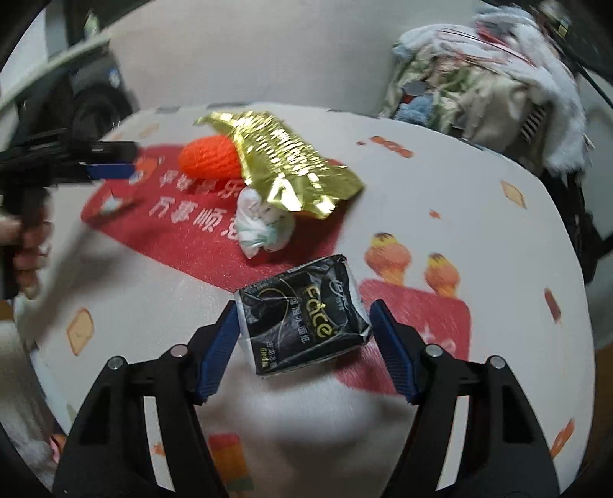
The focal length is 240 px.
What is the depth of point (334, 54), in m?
0.748
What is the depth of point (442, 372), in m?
0.060
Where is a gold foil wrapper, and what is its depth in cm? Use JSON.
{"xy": [291, 161], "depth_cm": 16.3}
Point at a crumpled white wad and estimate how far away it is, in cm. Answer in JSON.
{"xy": [263, 226], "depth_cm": 16.0}
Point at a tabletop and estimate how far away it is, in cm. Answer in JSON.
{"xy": [479, 214], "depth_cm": 20.2}
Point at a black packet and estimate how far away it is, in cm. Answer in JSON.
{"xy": [303, 316], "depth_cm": 10.8}
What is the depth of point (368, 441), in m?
0.099
